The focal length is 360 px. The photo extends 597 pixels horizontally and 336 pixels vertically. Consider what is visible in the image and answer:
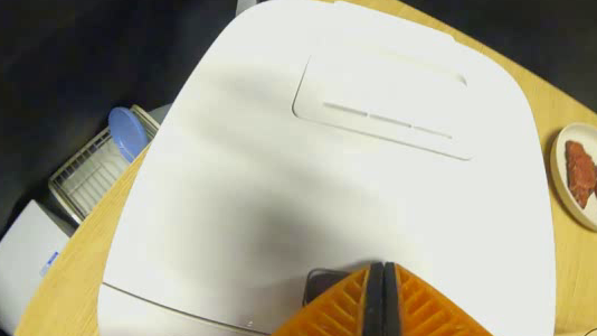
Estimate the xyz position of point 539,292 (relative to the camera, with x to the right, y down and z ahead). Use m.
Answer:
(0.133, 0.089, 0.162)

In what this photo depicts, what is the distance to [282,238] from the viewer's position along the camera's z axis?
0.173 meters

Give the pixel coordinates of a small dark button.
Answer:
[323,280]

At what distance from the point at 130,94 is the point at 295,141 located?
2.786 ft

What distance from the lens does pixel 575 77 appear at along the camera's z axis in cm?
52.3

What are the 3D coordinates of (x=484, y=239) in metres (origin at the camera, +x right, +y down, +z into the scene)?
(0.103, 0.049, 0.180)

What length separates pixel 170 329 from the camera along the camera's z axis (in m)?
0.140

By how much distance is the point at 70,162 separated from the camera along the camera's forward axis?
1209mm

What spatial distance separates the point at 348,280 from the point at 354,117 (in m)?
0.118

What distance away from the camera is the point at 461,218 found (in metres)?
0.186

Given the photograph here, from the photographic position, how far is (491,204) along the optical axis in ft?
0.630

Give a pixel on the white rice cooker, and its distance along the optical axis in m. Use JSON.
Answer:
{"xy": [334, 170], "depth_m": 0.195}

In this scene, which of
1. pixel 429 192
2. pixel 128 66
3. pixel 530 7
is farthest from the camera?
pixel 128 66

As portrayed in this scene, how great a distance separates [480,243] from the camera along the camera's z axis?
17.9 centimetres

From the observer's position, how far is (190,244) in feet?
0.536

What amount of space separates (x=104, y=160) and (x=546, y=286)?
1.428 metres

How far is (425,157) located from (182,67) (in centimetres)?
93.8

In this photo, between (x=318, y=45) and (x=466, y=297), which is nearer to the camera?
(x=466, y=297)

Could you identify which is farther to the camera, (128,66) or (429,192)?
(128,66)
